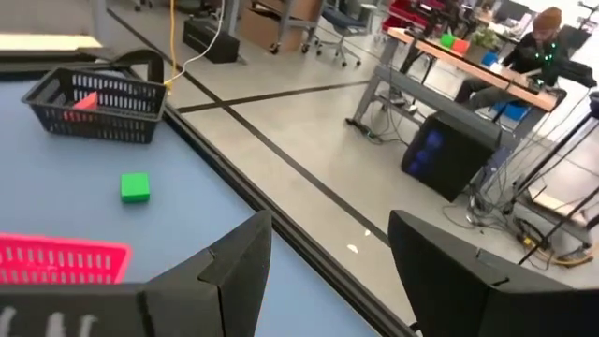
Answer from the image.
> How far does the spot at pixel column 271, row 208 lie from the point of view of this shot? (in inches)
15.5 inches.
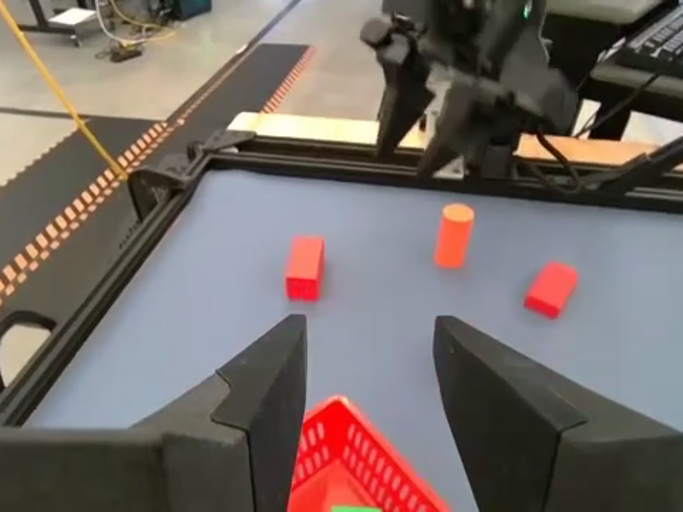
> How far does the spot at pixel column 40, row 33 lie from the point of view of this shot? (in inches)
145.4 inches.
